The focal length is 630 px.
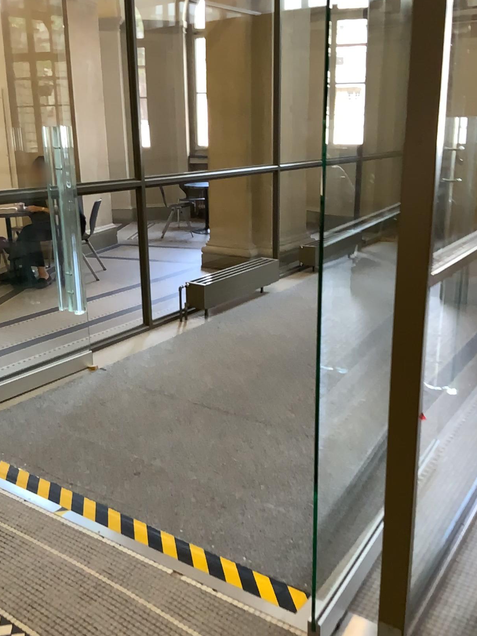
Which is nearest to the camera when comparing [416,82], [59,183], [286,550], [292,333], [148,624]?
[416,82]

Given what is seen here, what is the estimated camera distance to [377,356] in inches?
169

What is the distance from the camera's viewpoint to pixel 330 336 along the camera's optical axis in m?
4.72

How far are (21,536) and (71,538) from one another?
205 mm

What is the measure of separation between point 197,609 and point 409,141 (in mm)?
1579

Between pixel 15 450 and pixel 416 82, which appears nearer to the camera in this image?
pixel 416 82

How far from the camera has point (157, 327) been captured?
4942 millimetres

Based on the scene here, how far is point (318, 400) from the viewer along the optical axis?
3061 millimetres

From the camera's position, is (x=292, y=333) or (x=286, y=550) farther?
(x=292, y=333)

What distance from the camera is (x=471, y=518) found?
98.6 inches

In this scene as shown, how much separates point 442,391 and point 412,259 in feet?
7.86

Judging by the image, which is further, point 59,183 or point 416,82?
point 59,183

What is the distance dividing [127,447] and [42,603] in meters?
1.06

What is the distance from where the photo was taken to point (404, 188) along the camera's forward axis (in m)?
1.48

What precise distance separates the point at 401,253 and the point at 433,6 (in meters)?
0.55

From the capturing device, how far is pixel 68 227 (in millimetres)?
3844

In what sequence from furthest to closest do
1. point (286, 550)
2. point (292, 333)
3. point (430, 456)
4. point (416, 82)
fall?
point (292, 333) > point (430, 456) > point (286, 550) > point (416, 82)

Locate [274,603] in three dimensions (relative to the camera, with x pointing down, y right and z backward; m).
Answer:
(0.94, 0.12, -2.08)

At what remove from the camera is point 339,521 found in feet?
8.27

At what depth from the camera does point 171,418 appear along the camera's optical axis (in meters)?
3.41

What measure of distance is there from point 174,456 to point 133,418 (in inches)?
19.4

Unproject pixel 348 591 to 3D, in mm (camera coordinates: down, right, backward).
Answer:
(903, 361, -2086)

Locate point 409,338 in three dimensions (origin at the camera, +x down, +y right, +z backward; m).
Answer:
(0.05, 0.43, -1.58)
